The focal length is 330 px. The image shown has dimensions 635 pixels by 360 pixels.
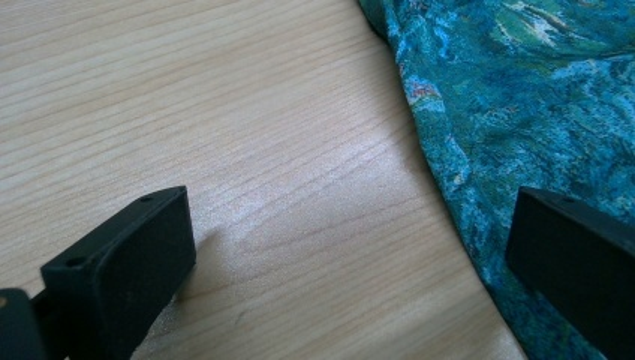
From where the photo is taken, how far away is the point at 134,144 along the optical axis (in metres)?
0.113

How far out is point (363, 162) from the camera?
11.1 centimetres

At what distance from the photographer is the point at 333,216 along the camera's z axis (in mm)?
102

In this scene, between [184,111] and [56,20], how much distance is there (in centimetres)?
8.3

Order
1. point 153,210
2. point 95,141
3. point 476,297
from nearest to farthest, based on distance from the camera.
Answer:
point 153,210, point 476,297, point 95,141

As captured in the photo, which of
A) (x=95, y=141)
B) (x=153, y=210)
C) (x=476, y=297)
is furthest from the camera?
(x=95, y=141)

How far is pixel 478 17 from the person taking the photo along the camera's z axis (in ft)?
0.476

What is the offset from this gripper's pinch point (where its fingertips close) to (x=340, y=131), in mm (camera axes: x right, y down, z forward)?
(-1, -25, 3)

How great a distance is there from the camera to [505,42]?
13.7cm

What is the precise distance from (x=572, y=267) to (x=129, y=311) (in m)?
0.088

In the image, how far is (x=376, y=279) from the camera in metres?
0.093

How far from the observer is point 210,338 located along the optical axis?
8.6 centimetres

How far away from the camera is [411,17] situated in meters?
0.137

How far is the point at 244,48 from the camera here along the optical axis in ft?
0.443

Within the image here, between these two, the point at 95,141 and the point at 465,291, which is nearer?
the point at 465,291

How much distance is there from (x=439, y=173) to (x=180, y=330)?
0.089 m

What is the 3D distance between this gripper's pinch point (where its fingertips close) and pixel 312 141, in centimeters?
2.4

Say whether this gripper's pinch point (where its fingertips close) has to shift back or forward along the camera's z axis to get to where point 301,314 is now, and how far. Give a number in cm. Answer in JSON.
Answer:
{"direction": "back", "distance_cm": 2.4}

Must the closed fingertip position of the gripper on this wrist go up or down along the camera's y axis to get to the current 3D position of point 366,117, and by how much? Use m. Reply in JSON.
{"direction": "up", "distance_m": 0.030}

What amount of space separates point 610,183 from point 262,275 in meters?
0.113

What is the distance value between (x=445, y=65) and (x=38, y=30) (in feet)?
0.567

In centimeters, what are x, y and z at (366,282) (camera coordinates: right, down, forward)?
(1.4, 2.9, 9.3)

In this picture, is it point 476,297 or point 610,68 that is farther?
point 610,68

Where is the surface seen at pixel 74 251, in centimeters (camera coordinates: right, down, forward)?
(-4.4, 1.3, 5.8)

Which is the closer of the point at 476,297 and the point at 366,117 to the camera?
the point at 476,297

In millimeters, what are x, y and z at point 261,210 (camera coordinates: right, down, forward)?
(-18, 10, 103)

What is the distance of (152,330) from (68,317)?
0.036m
